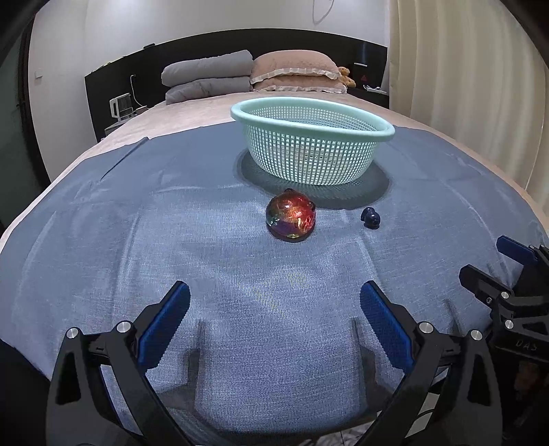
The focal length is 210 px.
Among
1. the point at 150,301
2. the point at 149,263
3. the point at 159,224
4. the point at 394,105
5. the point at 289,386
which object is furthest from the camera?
the point at 394,105

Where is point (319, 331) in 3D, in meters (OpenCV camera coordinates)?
(0.028, 0.065, 0.115)

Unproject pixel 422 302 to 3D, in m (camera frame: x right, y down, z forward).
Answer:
(0.110, 0.058, 0.120)

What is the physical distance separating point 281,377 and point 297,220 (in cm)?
11.5

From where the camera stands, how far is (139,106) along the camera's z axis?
4.509 feet

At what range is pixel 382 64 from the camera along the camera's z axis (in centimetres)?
138.0

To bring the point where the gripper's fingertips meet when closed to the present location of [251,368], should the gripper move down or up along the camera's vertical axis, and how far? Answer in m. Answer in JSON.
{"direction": "down", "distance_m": 0.046}

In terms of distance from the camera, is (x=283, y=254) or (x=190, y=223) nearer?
(x=283, y=254)

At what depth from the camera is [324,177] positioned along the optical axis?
215 mm

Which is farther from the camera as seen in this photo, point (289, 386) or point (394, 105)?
point (394, 105)

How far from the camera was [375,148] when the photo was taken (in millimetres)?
205

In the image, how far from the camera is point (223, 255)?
161 mm

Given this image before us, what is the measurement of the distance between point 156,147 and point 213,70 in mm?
1106

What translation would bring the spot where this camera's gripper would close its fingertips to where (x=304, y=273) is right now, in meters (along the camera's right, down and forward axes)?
(0.022, 0.000, 0.018)

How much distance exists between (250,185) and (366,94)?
5.750 ft

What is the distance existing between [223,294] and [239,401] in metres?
0.07

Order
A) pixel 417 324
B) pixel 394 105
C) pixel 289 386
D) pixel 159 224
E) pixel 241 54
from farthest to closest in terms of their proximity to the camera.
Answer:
pixel 394 105, pixel 241 54, pixel 159 224, pixel 289 386, pixel 417 324

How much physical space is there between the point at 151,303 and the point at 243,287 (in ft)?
0.23

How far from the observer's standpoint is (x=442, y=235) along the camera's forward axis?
0.17 m

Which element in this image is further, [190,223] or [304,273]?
[190,223]

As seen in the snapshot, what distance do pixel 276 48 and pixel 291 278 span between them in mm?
1875

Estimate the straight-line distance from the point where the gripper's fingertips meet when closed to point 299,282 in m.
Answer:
0.02

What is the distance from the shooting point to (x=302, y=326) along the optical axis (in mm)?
118

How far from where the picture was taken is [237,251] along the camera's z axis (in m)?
0.16

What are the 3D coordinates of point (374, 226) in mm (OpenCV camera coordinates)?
(92, 2, 177)

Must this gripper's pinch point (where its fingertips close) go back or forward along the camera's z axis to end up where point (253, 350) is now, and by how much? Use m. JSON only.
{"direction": "back", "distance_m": 0.024}

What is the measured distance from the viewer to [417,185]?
0.784 feet
